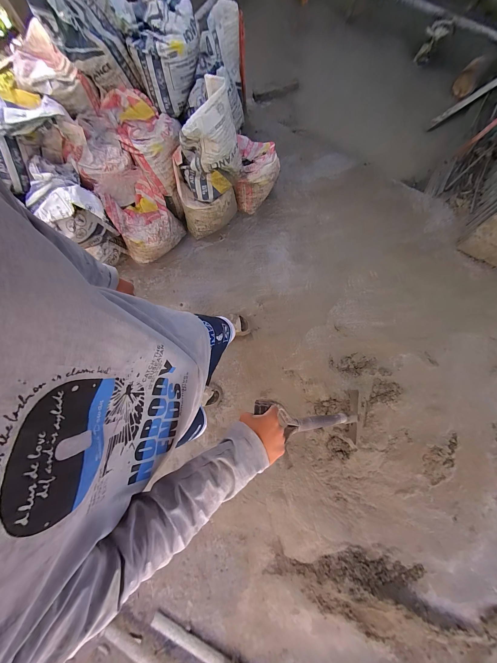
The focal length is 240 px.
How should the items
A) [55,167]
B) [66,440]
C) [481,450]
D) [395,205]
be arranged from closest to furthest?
[66,440] < [55,167] < [481,450] < [395,205]

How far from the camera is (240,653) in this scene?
1.133m

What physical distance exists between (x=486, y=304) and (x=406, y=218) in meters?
0.711

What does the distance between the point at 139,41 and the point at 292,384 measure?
5.709ft

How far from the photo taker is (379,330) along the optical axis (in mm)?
1360

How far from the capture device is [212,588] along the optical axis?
3.912 ft

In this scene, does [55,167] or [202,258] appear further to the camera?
[202,258]

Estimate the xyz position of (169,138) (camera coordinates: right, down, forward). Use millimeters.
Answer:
(-381, -927, 1139)

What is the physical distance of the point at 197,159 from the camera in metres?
1.107

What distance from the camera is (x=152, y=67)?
3.540 ft

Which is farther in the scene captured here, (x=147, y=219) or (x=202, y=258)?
(x=202, y=258)

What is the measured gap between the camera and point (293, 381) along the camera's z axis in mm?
1351

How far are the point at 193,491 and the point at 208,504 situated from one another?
0.034m

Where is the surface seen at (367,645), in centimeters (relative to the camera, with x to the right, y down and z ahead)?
(57.7, 152.4, 114.9)

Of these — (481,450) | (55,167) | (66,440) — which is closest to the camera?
(66,440)

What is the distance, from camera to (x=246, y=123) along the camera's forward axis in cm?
163.2

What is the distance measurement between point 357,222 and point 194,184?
3.490 ft

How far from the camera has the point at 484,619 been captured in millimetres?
1080

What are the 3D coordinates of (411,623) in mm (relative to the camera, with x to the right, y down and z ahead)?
(730, 1307, 1057)

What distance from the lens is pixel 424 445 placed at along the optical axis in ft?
3.972

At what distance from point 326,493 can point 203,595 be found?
0.796 metres

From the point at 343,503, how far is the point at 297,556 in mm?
347

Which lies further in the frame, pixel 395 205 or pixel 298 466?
pixel 395 205
